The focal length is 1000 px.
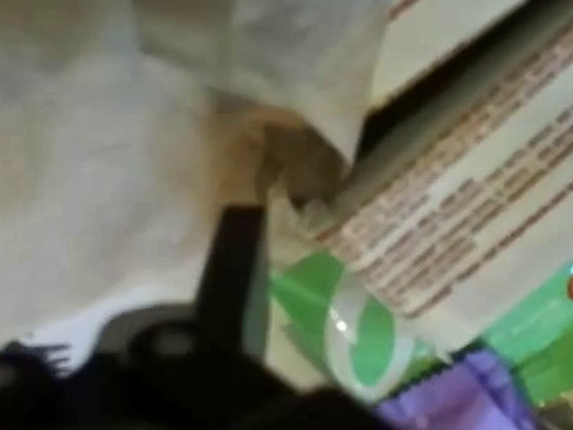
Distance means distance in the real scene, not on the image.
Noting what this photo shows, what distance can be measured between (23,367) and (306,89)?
6.2 centimetres

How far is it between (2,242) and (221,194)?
0.129ft

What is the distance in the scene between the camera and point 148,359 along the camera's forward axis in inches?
4.53

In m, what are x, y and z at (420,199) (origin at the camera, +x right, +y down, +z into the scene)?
(0.023, -0.003, 0.170)

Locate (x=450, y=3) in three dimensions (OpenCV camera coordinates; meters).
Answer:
(0.026, -0.033, 0.155)

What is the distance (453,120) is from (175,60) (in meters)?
0.049

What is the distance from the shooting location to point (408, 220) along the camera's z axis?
172 millimetres

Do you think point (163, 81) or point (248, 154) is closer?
point (163, 81)

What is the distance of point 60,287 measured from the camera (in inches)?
6.80

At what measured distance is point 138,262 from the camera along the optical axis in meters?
0.176

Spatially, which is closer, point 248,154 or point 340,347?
point 248,154

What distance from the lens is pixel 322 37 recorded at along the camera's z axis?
0.148m

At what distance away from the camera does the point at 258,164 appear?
183 mm

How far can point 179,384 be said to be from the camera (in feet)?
0.363

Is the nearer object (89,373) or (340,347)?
(89,373)

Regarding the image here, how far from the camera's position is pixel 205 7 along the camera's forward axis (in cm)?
14.1

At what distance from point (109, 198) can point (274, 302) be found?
0.073 meters

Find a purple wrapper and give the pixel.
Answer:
[474, 417]
